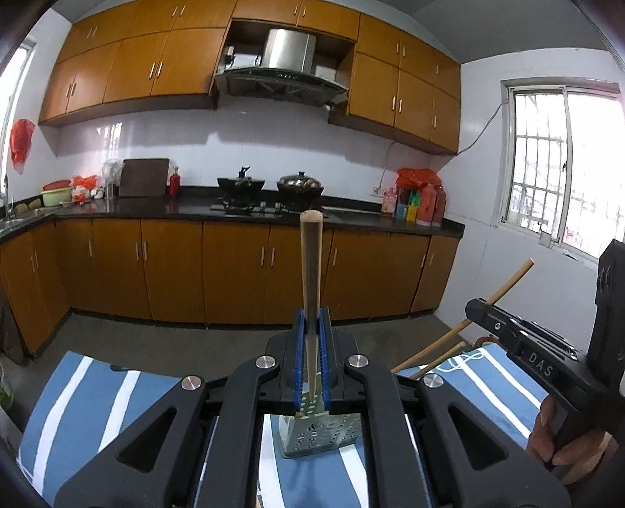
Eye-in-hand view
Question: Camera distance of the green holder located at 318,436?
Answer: 0.26 m or so.

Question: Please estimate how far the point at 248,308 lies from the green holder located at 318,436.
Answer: About 1.27 m, straight-line.

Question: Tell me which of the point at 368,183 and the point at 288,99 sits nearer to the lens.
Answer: Should be the point at 288,99.

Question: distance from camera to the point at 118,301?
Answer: Looks like 1.18 m.

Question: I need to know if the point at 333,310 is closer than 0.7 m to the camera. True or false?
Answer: False

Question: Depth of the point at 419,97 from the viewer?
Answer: About 1.48 m.

